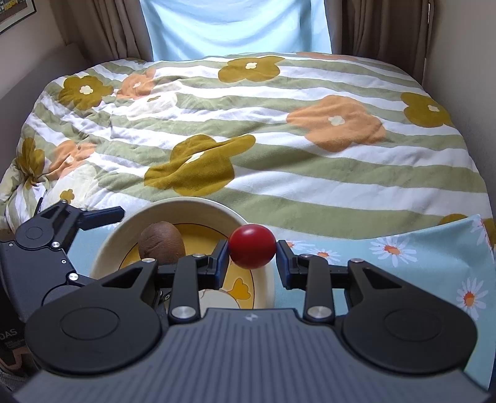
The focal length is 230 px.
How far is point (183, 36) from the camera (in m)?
1.190
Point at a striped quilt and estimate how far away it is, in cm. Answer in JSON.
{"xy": [334, 146], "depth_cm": 55.3}
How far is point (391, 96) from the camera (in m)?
0.686
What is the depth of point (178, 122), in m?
0.737
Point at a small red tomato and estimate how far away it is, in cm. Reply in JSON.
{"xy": [252, 244], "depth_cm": 13.3}
